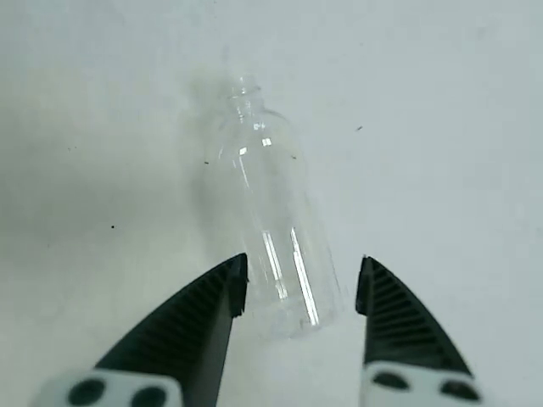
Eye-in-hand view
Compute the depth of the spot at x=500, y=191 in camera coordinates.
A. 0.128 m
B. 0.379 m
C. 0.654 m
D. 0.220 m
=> D
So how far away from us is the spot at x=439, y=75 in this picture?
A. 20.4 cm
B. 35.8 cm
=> A
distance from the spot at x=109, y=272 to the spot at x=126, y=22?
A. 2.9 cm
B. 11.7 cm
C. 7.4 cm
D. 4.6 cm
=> B
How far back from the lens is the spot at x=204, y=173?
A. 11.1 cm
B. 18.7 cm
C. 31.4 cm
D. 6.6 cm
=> B
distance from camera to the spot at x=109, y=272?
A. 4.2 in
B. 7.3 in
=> B
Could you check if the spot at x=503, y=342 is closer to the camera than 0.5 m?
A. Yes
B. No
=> A
